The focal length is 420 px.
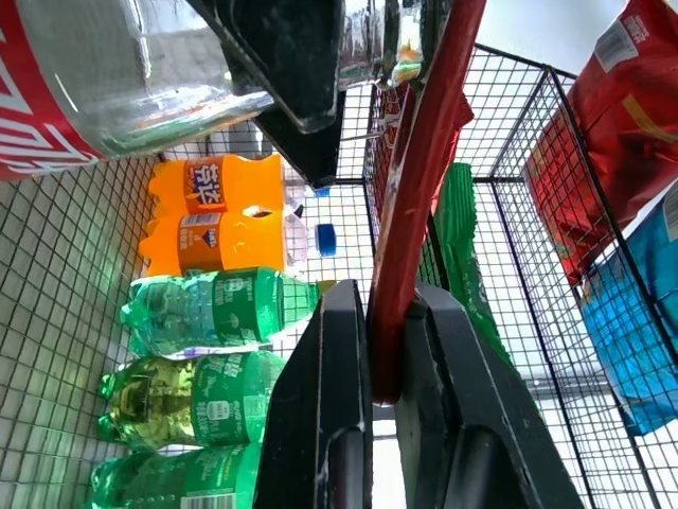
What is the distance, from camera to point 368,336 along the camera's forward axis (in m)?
0.076

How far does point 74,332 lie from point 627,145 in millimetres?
424

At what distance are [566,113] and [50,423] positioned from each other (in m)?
0.457

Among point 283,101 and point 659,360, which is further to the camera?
point 659,360

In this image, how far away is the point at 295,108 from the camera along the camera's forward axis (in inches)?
2.42

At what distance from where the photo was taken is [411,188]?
2.69 inches

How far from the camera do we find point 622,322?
31.0 centimetres

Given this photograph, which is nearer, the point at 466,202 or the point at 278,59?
the point at 278,59

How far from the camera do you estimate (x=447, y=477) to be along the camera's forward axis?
61 mm

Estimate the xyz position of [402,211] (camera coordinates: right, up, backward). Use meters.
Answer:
(0.011, 0.007, -0.069)

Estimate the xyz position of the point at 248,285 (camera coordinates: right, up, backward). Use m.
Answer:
(-0.070, -0.026, -0.337)

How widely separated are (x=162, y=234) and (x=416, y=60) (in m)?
0.363

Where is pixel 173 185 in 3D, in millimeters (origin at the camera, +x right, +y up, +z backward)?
(-165, 70, -424)

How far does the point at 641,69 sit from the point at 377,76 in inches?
12.77

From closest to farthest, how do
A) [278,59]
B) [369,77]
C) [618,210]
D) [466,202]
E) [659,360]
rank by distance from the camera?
1. [278,59]
2. [369,77]
3. [466,202]
4. [659,360]
5. [618,210]

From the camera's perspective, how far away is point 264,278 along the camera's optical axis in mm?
347

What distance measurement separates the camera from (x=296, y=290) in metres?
0.358

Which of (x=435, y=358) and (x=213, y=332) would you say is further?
(x=213, y=332)

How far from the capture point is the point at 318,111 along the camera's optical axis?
61 mm

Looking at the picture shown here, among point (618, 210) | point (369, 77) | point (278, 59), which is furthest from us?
point (618, 210)

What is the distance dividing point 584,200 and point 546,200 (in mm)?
57

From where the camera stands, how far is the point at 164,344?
340 mm

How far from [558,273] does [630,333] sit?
132mm
